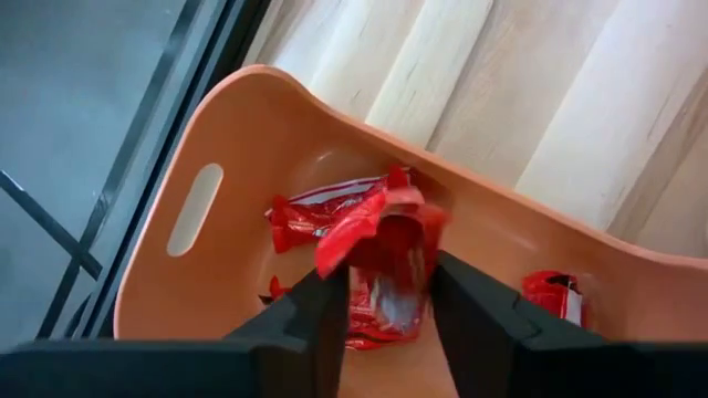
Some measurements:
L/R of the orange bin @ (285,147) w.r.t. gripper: Left.
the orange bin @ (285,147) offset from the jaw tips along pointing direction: 8.3 cm.
